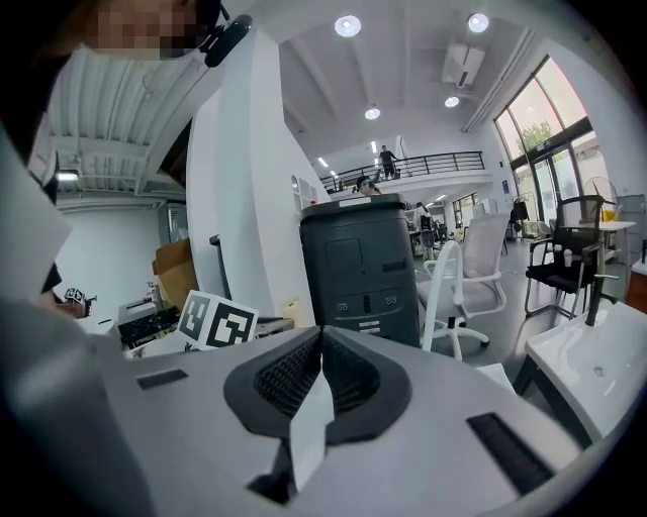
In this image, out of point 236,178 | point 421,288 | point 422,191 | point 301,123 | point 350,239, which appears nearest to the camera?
point 236,178

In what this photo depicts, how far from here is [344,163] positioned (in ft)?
17.579

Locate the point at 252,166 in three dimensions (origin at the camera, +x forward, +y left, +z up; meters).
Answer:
(0.398, 0.218, 0.265)

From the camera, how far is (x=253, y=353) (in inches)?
2.50

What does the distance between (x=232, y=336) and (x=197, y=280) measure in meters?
1.243

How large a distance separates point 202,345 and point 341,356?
16.2 centimetres

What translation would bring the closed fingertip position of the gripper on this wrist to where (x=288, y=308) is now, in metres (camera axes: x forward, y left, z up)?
(0.399, 0.119, -0.136)

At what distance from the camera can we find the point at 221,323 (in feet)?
0.495

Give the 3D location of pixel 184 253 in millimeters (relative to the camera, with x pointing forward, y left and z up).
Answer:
(985, 1139, 1)

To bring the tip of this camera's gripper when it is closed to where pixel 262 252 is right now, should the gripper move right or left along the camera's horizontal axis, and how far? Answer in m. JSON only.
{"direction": "left", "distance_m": 0.173}

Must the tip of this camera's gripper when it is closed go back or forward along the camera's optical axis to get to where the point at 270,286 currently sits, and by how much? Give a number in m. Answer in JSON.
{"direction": "forward", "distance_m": 0.329}

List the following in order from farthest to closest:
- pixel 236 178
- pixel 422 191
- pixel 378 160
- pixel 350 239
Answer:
pixel 378 160 > pixel 422 191 > pixel 350 239 > pixel 236 178

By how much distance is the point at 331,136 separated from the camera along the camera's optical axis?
466.6cm

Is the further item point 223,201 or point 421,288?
point 421,288

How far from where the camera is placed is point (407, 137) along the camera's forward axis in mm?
4216

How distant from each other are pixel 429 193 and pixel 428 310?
6.165 meters

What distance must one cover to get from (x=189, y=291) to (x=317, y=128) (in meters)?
5.806

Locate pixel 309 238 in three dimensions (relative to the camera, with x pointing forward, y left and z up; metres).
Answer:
(0.677, 0.067, 0.068)

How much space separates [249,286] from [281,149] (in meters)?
0.555

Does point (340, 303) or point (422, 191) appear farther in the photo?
point (422, 191)

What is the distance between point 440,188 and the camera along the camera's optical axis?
14.378 ft

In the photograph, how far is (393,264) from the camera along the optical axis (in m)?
0.646

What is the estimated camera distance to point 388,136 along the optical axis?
4416 millimetres

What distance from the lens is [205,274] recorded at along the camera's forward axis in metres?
1.001

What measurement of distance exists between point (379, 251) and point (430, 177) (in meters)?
5.548

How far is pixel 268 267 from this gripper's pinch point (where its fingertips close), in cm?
36.8

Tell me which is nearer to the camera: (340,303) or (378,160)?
(340,303)
